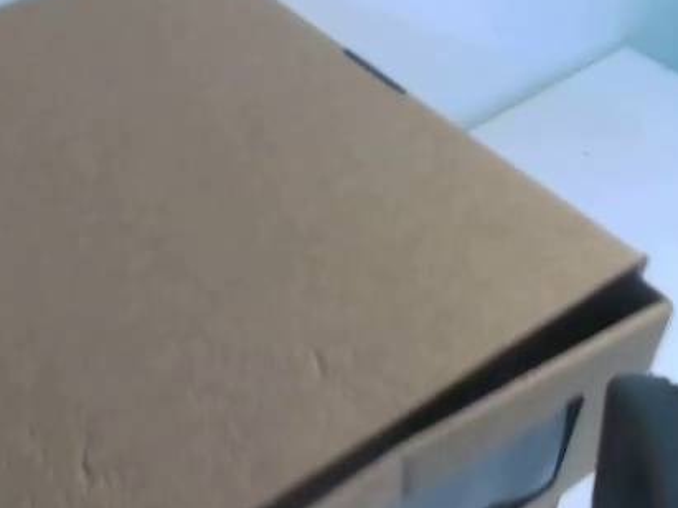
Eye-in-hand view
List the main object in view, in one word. Box
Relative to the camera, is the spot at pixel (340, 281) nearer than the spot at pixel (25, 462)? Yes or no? No.
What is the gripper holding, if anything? Nothing that can be clearly seen
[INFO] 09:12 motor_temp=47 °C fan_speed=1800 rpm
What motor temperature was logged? The logged motor temperature was 47 °C.
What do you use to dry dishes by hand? A dish towel
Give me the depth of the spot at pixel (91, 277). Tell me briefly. 0.404 m.
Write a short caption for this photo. A brown cardboard box with its lid slightly open sits on a white surface.
